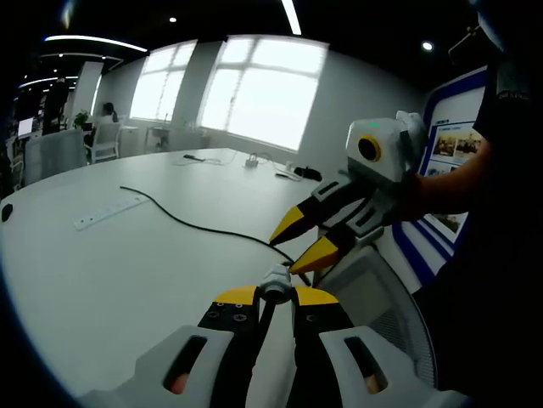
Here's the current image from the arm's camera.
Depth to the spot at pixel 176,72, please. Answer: 254 cm
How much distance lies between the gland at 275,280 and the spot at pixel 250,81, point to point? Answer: 298 cm
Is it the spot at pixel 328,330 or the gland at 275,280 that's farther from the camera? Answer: The gland at 275,280
